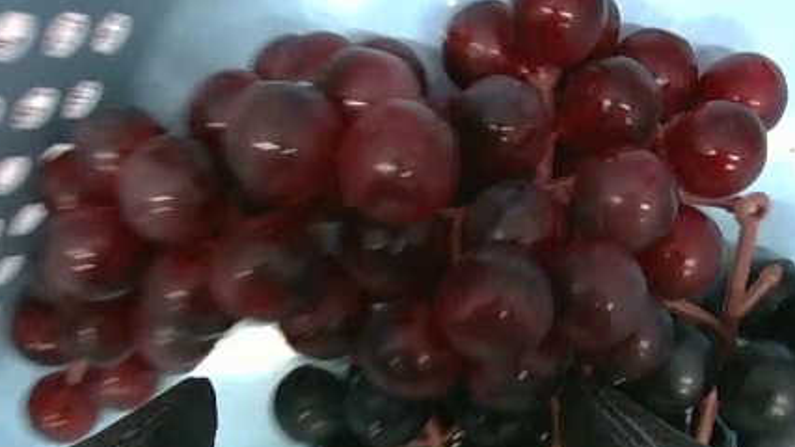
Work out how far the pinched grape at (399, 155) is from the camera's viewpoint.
10.5 cm.

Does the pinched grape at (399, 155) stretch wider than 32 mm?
No.

